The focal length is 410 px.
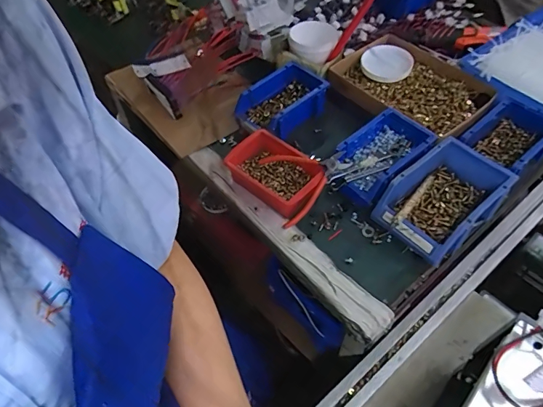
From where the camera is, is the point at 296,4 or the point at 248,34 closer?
the point at 248,34

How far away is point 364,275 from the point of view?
0.613 metres

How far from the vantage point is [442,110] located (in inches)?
29.49

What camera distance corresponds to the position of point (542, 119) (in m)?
0.680

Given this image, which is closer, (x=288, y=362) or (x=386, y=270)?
(x=386, y=270)

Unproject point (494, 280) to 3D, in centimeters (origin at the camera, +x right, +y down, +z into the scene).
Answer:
(40.1, 13.9, 74.1)

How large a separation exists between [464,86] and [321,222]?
1.254 ft

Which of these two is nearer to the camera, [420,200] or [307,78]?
[420,200]

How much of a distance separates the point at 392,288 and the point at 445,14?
714 millimetres

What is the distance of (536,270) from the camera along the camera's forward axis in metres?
0.682

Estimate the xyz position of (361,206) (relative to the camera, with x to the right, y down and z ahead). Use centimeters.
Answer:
(14.6, 0.4, 66.4)

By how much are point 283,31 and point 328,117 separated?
0.229 metres

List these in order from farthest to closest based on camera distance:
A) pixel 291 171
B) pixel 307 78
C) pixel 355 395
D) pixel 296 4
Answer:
pixel 296 4
pixel 307 78
pixel 291 171
pixel 355 395

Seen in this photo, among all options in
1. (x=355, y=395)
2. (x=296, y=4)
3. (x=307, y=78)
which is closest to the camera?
(x=355, y=395)

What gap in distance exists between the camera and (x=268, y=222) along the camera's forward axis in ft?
2.221

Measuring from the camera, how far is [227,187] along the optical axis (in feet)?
2.338

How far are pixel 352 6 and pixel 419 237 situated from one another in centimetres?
68.0

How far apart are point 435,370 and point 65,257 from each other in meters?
0.511

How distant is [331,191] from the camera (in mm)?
690

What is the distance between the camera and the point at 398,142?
0.713 meters

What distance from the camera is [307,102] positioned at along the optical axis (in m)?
0.762

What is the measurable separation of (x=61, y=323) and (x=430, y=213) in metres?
0.560

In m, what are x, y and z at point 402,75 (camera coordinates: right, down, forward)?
(0.255, -0.251, 0.802)
